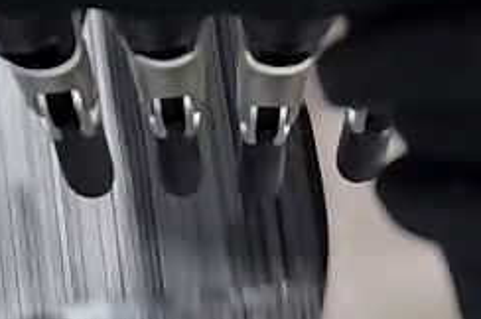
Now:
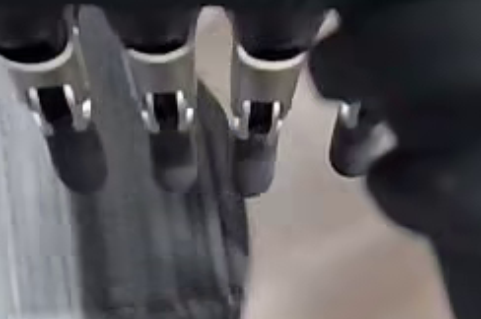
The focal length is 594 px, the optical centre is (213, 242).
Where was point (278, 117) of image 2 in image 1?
on the gripper
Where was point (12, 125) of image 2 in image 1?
hidden
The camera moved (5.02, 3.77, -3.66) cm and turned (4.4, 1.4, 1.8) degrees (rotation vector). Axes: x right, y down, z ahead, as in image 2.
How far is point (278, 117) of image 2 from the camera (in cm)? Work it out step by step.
In image 1: it moves with the camera, so can't triangulate
Depth ≈ 16.7 cm
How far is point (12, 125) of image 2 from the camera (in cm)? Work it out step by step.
In image 1: hidden, so can't triangulate
Depth ≈ 68.4 cm
